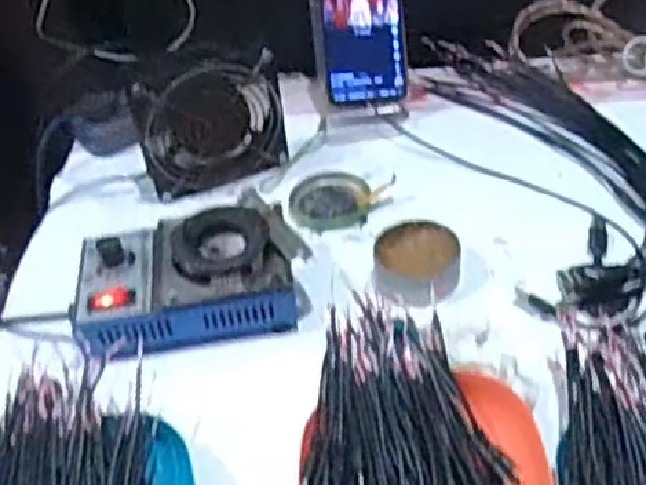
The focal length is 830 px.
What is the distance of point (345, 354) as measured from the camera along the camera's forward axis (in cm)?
51.1

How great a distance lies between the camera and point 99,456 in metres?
0.491

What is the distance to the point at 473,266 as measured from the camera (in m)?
0.621

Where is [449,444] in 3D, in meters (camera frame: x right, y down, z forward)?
(0.073, 0.115, 0.478)

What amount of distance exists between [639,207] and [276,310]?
29.4 cm

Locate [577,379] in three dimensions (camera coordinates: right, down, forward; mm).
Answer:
(151, 81, 490)

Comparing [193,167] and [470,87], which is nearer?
[193,167]

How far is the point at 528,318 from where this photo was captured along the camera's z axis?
578 mm

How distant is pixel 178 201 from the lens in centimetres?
71.0

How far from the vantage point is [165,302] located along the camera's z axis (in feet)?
1.862

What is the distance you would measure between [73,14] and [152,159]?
16.8 centimetres

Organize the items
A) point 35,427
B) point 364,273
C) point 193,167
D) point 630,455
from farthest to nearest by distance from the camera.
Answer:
point 193,167 → point 364,273 → point 35,427 → point 630,455

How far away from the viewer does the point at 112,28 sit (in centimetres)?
76.0

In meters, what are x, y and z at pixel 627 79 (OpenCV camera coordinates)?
(0.288, -0.154, 0.772)

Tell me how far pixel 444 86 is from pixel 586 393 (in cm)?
39.9

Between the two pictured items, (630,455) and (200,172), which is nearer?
(630,455)

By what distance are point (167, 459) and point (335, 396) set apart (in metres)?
0.104

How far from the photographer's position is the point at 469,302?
59.3 centimetres

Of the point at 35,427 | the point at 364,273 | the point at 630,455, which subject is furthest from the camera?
the point at 364,273

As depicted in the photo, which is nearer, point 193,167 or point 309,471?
point 309,471

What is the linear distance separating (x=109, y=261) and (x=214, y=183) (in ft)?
0.488

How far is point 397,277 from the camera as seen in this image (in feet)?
1.959

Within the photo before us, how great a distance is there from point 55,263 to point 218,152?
6.26 inches
